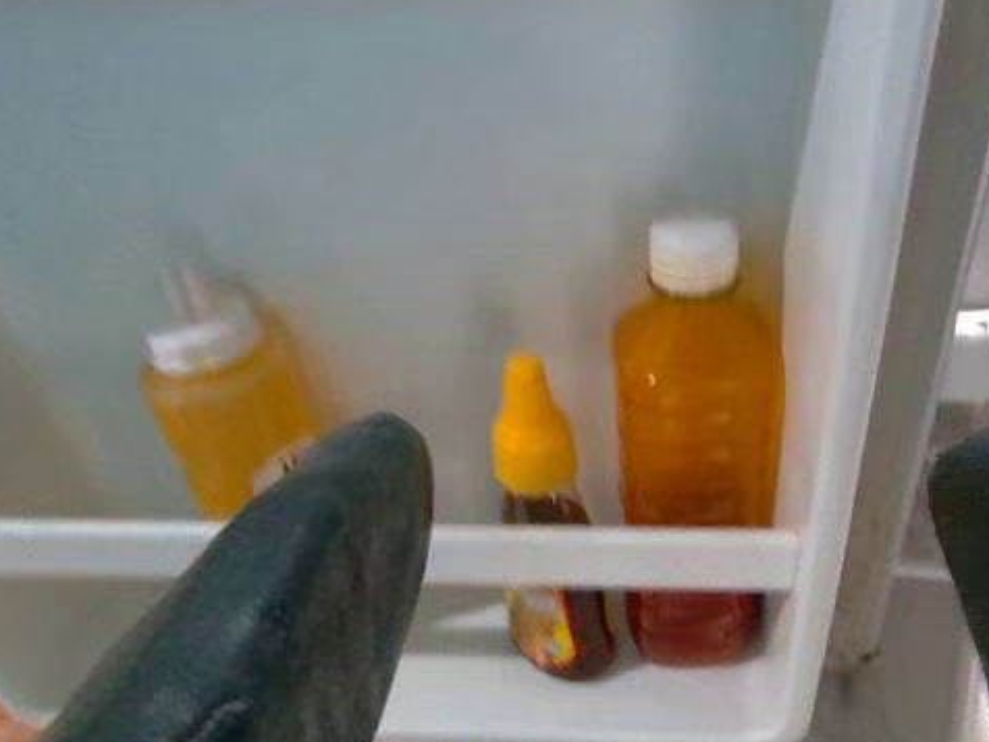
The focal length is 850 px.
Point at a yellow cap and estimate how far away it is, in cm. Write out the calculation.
Pixel: (532, 435)
Edge pixels: (529, 353), (537, 494)
Apparent size = sqrt((537 - 529)**2 + (494 - 353)**2) = 141 px
True size ~ 5.4 cm
Depth = focal length * true size / apparent size = 850 * 5.4 / 141 = 32.6 cm
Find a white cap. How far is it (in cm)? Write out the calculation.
Pixel: (695, 248)
Edge pixels: (651, 255), (738, 255)
Apparent size = 738 - 651 = 87 px
True size ~ 2.9 cm
Depth = focal length * true size / apparent size = 850 * 2.9 / 87 = 28.3 cm
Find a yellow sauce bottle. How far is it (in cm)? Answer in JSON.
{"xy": [219, 377], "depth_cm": 30.3}
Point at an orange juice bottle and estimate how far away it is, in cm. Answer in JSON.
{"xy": [699, 377], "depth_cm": 29.1}
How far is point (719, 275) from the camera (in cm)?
27.9
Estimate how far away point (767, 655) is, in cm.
35.3
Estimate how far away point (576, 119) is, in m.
0.273
